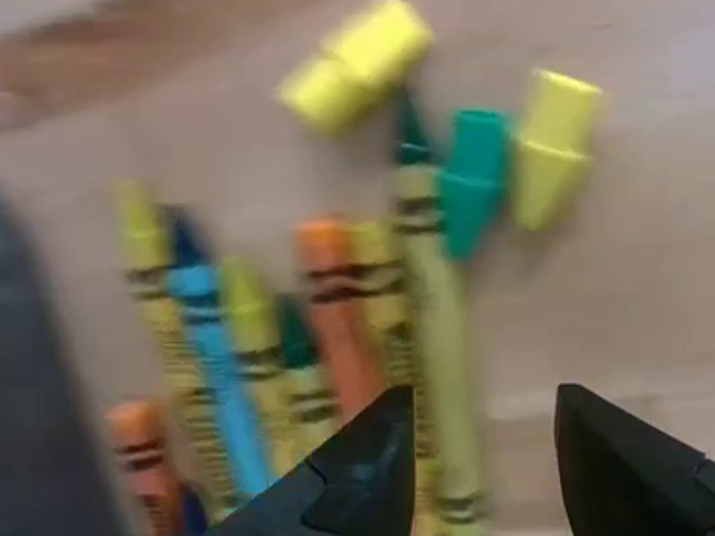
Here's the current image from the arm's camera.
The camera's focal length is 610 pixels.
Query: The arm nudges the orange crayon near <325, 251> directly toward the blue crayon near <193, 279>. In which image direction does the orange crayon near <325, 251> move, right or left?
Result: left
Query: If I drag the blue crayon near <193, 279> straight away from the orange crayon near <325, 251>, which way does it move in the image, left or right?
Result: left
